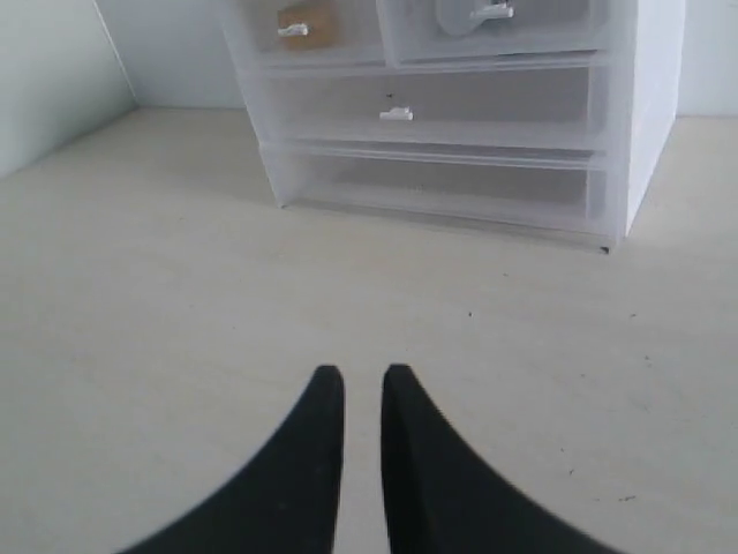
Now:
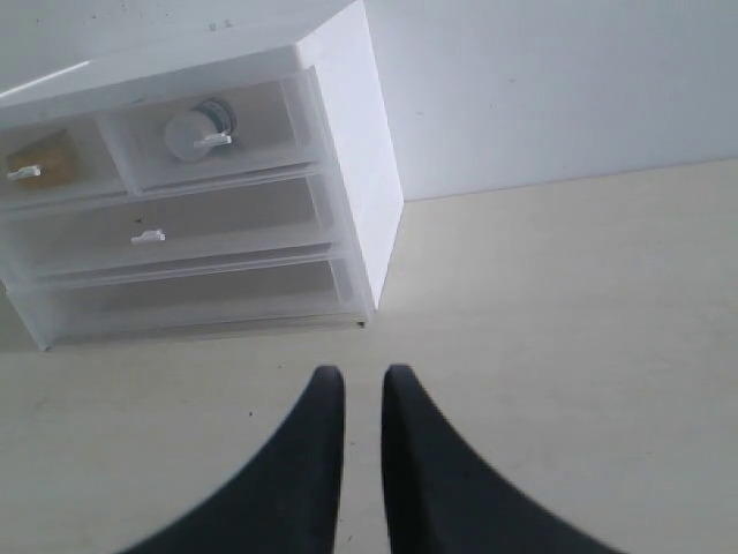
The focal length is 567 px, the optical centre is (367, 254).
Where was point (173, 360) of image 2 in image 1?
[396, 242]
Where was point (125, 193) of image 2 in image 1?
[382, 63]
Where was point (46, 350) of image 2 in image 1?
[283, 207]
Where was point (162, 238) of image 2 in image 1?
[409, 117]
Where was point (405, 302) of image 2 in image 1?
[665, 236]
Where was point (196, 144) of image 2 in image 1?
[472, 15]
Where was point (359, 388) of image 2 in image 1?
[597, 318]
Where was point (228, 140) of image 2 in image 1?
[510, 13]
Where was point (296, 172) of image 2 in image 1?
[578, 60]
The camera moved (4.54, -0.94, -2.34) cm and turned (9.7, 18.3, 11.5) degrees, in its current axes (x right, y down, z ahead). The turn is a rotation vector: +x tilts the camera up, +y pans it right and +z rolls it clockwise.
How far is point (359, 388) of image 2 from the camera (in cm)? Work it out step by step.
Same point in image 1: (597, 318)
Lens distortion: small
Corrected for the turn = (597, 318) rotated by (-9.7, -18.3, -11.5) degrees = (425, 381)
Parallax in x = 425 - 359 = 66 px
Pixels from centre = 425 - 367 = 58 px
Depth = (focal length * move right - pixels from centre * move ahead) / parallax = (567 * 4.54 - 58 * (-2.34)) / 66 = (2574.18 - (-135.72)) / 66 = 2709.9 / 66 = 41.1 cm
